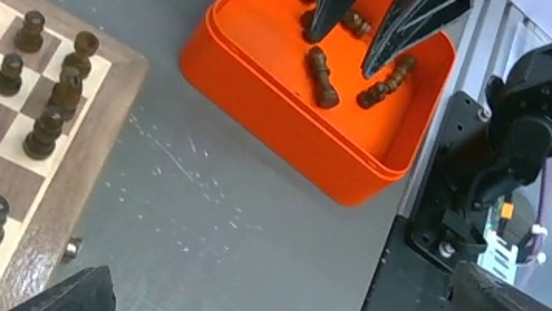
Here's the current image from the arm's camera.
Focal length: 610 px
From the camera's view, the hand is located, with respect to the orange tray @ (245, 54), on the right.
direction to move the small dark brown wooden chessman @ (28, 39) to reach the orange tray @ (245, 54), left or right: right
